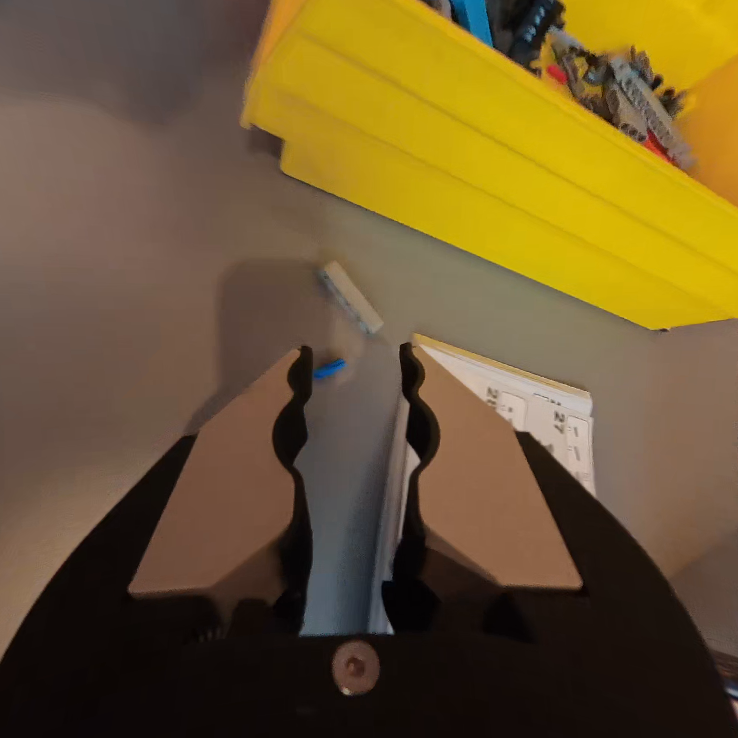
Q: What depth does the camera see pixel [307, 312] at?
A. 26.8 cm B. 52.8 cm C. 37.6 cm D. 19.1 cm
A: D
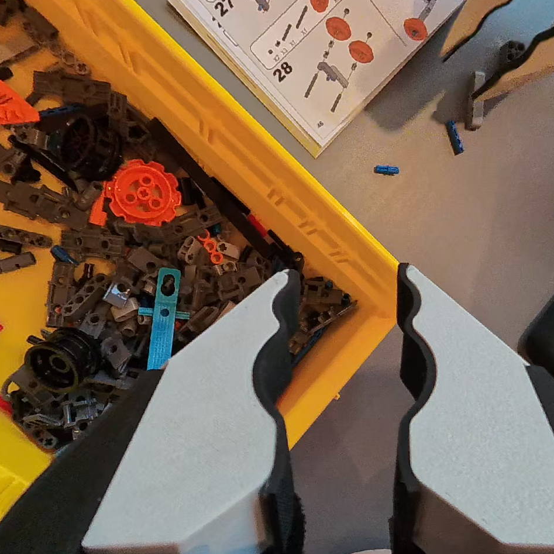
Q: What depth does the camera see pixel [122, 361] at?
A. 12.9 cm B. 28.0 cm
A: B
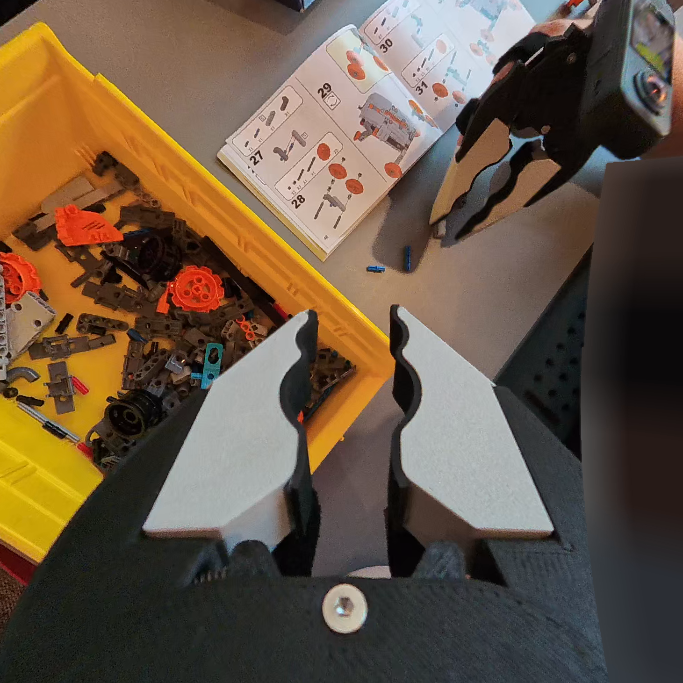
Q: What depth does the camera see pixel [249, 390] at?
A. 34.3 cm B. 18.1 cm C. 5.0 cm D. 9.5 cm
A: D
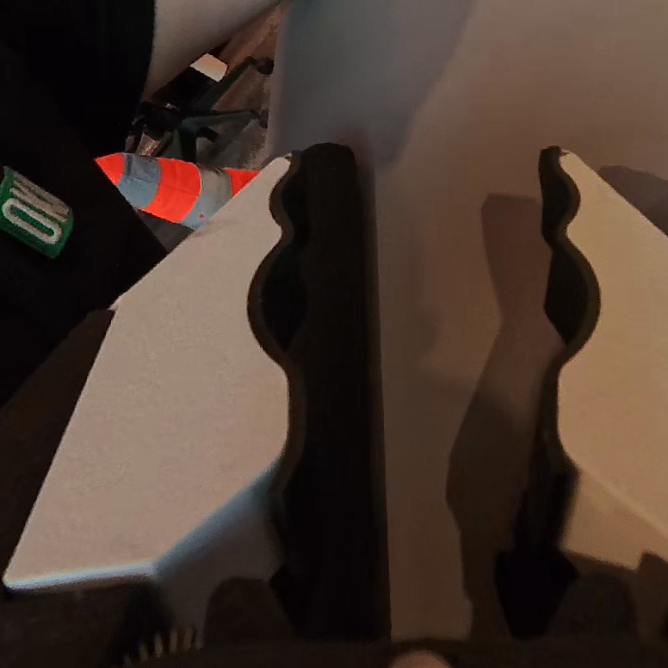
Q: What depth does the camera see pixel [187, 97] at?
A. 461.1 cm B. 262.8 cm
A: B
